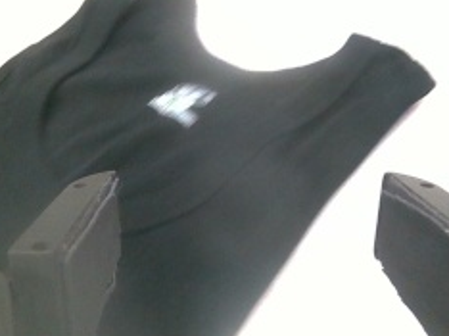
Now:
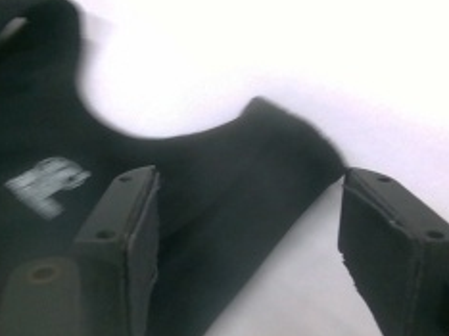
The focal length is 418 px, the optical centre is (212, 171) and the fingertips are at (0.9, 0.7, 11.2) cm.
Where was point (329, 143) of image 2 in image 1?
[420, 72]
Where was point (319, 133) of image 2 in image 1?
[411, 64]
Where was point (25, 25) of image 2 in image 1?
out of view
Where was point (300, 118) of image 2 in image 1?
[394, 51]
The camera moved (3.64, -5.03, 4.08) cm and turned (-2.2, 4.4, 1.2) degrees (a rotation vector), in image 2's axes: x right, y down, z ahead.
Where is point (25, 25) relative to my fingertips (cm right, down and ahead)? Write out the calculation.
In image 1: out of view, so can't triangulate
Depth by eye: about 22.8 cm
Right of the camera = (x - centre x) * depth / focal length = (25 - 212) * 22.8 / 418 = -10.2 cm
Down from the camera = (y - centre y) * depth / focal length = (25 - 171) * 22.8 / 418 = -8.0 cm
From the fingertips = (right, down, depth) - fingertips = (-10.2, -8.0, 22.8) - (0.9, 0.7, 11.2) = (-11.1, -8.7, 11.6) cm
Would the fingertips close on that exact spot? no
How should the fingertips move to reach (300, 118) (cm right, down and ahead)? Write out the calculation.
In image 1: (394, 51)
Lens distortion: small
With the camera's turn undone = (394, 51) rotated by (2.2, -4.4, -1.2) degrees = (356, 34)
Disparity in y = 34 - 118 = -84 px
Pixels from centre = 34 - 171 = -137 px
Depth = (focal length * move down - pixels from centre * move ahead) / disparity = (418 * (-5.03) - (-137) * 4.08) / (-84) = (-2102.54 - (-558.96)) / (-84) = -1543.58 / (-84) = 18.4 cm
Right of the camera = (x - centre x) * depth / focal length = (300 - 212) * 18.4 / 418 = 3.9 cm
Down from the camera = (y - centre y) * depth / focal length = (118 - 171) * 18.4 / 418 = -2.3 cm
From the fingertips = (right, down, depth) - fingertips = (3.9, -2.3, 18.4) - (0.9, 0.7, 11.2) = (3.0, -3.0, 7.2) cm
Would the fingertips close on that exact spot? no
